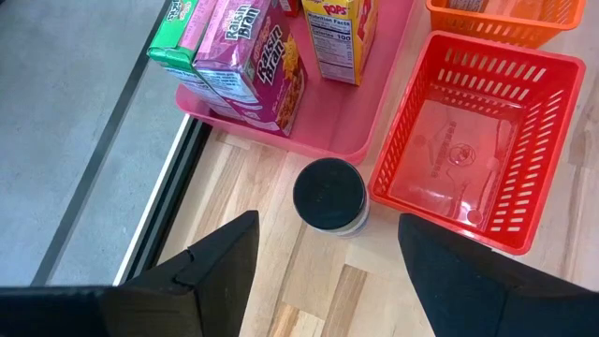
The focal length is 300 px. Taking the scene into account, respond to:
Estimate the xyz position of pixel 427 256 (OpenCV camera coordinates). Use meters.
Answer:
(0.036, 0.024, 0.087)

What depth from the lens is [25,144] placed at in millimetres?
1533

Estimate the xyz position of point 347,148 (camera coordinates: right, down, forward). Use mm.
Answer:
(45, -23, 302)

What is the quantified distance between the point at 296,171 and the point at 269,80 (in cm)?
10.0

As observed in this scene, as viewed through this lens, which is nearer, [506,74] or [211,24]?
[211,24]

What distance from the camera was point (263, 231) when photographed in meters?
0.300

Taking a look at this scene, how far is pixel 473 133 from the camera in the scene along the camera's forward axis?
0.277 meters

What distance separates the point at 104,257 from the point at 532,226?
147.2 cm

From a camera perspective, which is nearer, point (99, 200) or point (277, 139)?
point (277, 139)

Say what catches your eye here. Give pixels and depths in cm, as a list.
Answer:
- red basket [511,234]: 21.6 cm
- small jar [330,196]: 18.2 cm
- pink tray [323,116]: 31.6 cm

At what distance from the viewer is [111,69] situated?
4.967ft

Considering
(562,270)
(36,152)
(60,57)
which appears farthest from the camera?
(60,57)

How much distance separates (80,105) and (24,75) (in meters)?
0.490

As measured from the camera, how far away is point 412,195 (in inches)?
10.83

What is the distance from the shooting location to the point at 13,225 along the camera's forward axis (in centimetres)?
141.8

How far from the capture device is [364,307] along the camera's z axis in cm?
26.3

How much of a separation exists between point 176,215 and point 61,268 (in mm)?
1371

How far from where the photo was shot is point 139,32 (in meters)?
1.532
